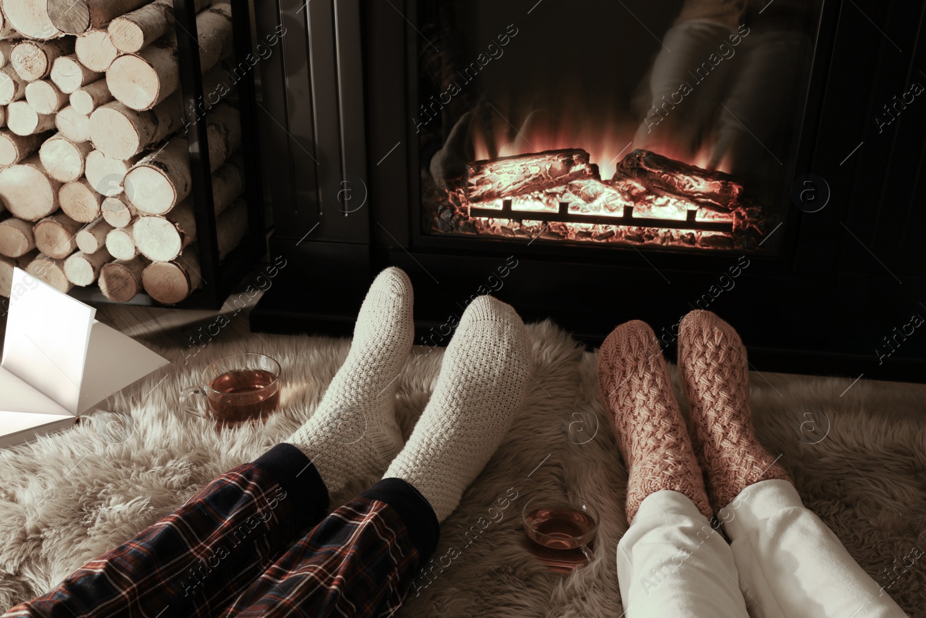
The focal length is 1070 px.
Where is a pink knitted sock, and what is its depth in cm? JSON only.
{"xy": [646, 418], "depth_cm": 118.4}
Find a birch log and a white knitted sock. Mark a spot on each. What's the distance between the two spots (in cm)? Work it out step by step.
Birch log: at (175, 165), depth ≈ 141.1 cm
White knitted sock: at (467, 404), depth ≈ 117.4 cm
Difference in the image plane ≈ 48.4 cm
Depth difference = 141.1 - 117.4 = 23.7 cm
Distance = √(difference in the image plane² + depth difference²) = √(48.4² + 23.7²) = 53.9 cm
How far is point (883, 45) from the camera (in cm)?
129.0
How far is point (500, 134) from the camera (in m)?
1.478
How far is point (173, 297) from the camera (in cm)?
148.1
